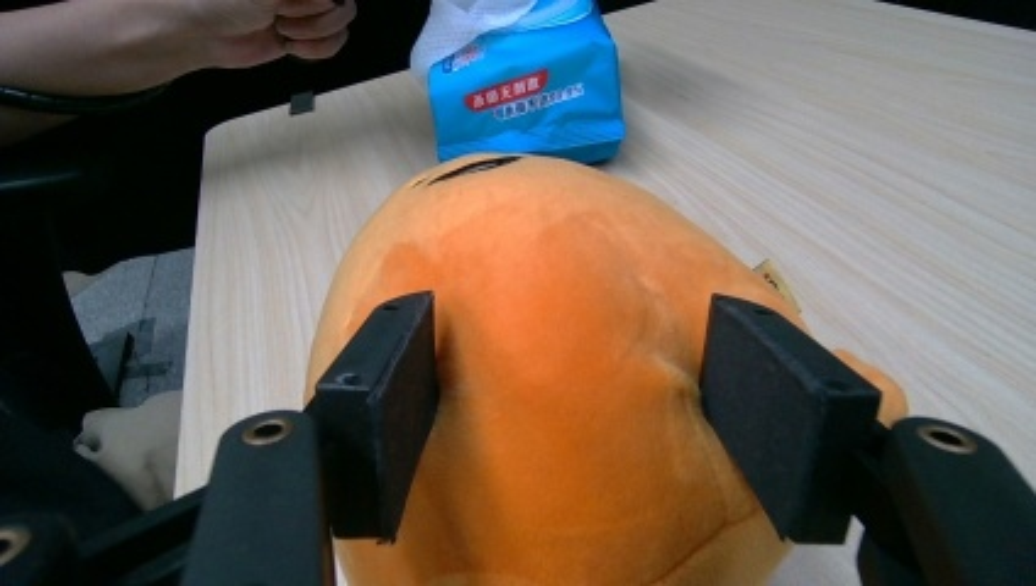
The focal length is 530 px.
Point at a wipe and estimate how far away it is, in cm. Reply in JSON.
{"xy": [524, 91], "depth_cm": 29.2}
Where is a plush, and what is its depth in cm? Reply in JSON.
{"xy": [580, 489], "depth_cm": 8.3}
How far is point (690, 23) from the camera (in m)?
0.497
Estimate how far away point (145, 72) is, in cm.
32.8
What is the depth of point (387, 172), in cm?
35.3
